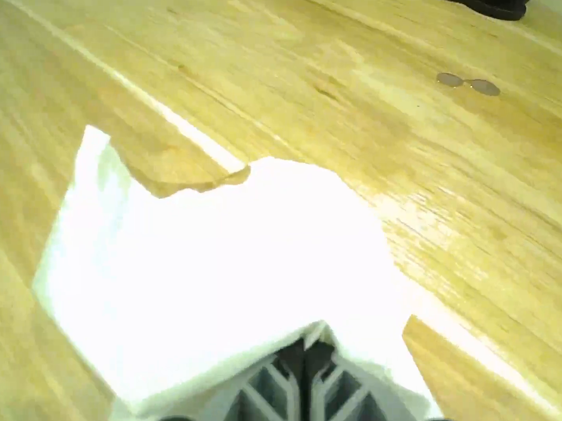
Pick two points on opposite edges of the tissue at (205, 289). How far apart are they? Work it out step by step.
Real size ≈ 11.8 cm
Edges: (61, 329), (386, 240)
Size in pixels = √((386 − 61)² + (329 − 240)²) = 337 px
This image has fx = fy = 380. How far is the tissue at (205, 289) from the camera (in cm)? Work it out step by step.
Distance = focal length × real size ÷ size in pixels = 380 × 11.8 ÷ 337 = 13.3 cm
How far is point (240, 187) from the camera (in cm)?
15.8
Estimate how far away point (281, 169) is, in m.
0.166
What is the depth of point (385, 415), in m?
0.079
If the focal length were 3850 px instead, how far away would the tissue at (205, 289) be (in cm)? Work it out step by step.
Distance = focal length × real size ÷ size in pixels = 3850 × 11.8 ÷ 337 = 134.8 cm
